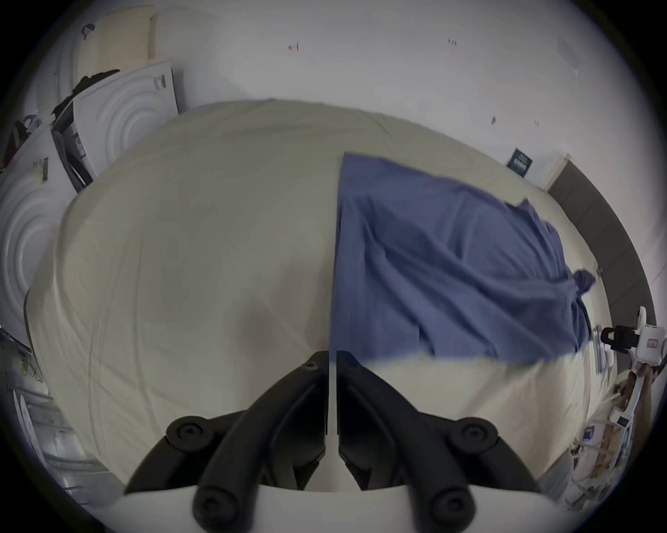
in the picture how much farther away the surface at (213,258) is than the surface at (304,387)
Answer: 9 cm
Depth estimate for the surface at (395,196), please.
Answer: 24 cm
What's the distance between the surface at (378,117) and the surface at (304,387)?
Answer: 63 cm
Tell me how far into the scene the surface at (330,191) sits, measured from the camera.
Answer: 23 cm
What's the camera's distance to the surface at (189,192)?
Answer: 20 cm
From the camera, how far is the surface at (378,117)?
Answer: 45 cm
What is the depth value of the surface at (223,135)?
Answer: 28 cm
